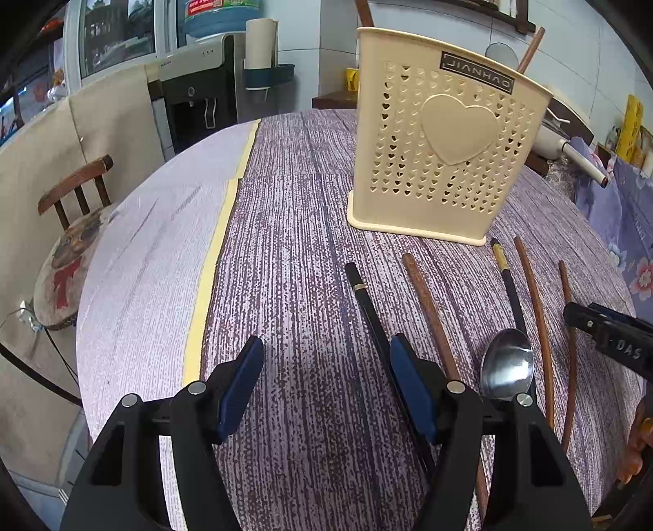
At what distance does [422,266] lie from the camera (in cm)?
17.5

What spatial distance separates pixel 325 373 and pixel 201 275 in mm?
109

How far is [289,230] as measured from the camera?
19.4 centimetres

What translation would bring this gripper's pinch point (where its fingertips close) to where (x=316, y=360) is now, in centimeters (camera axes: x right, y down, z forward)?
(-0.6, 1.1, -0.3)

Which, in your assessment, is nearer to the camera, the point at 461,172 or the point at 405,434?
the point at 405,434

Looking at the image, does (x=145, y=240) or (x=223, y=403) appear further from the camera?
(x=145, y=240)

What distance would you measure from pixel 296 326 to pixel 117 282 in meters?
0.158

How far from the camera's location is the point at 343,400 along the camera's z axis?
113 millimetres

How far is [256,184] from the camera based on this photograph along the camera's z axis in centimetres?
24.0

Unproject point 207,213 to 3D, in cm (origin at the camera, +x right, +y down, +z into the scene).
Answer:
(-11.1, -5.7, 20.9)

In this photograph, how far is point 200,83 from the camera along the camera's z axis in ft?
1.649

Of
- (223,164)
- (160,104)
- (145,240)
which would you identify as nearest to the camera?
(145,240)

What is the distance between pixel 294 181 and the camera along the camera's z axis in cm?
24.2

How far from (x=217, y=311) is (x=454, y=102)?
0.642 ft

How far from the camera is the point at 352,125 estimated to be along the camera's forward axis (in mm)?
399

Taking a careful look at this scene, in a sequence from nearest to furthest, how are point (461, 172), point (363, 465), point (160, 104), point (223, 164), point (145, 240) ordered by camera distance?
point (363, 465) → point (461, 172) → point (145, 240) → point (223, 164) → point (160, 104)

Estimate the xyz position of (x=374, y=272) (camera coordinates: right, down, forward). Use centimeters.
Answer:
(3.3, -0.1, 17.0)

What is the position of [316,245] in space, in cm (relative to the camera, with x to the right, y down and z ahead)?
(-0.8, -2.1, 18.4)

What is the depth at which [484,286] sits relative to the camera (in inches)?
6.44

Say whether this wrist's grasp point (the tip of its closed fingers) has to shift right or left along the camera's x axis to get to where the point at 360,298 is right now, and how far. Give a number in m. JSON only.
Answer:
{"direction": "right", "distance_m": 0.021}

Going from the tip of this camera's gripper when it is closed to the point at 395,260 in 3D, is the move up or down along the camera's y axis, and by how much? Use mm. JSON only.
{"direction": "up", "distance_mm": 45}

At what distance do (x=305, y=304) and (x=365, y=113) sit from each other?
125mm

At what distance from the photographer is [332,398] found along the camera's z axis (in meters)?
0.114

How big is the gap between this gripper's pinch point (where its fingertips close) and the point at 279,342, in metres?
0.027

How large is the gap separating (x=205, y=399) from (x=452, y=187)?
0.192 metres

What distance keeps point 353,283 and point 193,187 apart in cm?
20.8

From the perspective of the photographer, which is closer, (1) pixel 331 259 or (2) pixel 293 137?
(1) pixel 331 259
